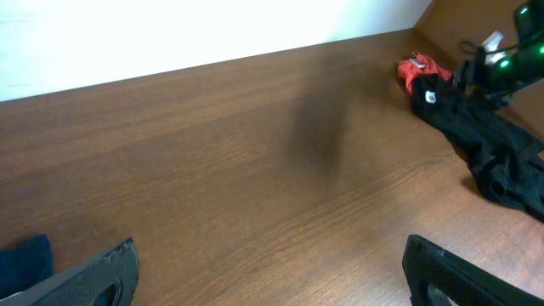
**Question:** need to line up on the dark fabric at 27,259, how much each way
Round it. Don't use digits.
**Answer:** Eleven inches left, then seven inches down

